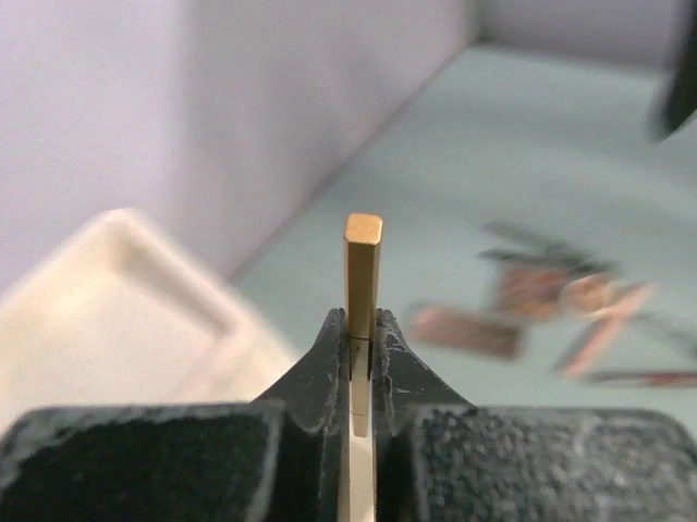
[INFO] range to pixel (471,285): 56.5 cm
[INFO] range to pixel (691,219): 51.7 cm
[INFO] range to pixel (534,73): 75.5 cm
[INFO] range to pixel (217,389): 30.7 cm
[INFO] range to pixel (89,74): 47.9 cm
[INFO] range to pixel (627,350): 46.0 cm
